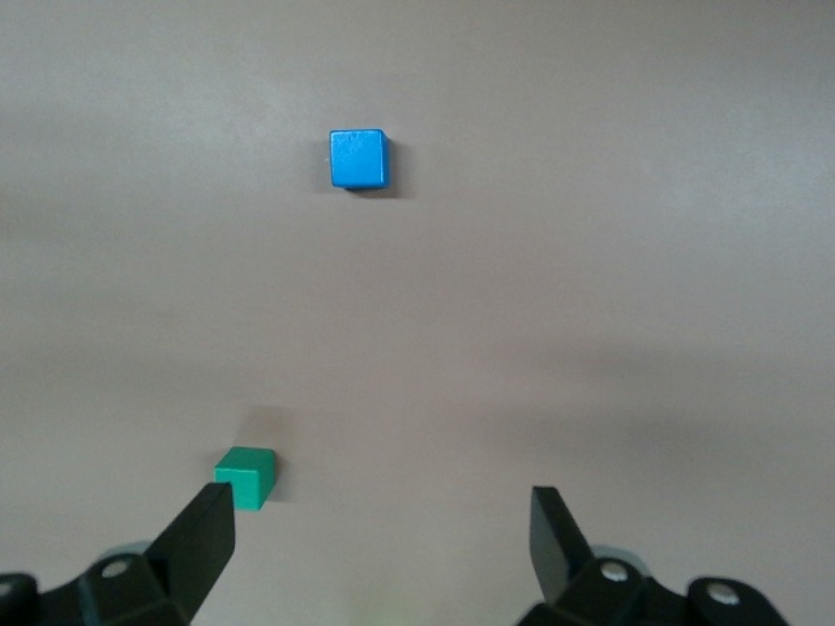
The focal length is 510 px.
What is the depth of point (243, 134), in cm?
50.9
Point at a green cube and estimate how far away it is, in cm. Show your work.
Location: (248, 468)
Edges: (244, 447), (244, 509)
Span in the image = 509 - 447 = 62 px
Actual span: about 6.7 cm
Depth = focal length * actual span / span in the image = 510 * 6.7 / 62 = 55.1 cm
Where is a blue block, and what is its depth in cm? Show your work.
Location: (358, 150)
Edges: (359, 129), (359, 188)
Span in the image = 188 - 129 = 59 px
Actual span: about 5.2 cm
Depth = focal length * actual span / span in the image = 510 * 5.2 / 59 = 44.9 cm
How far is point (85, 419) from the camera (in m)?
0.583
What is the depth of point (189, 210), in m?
0.527
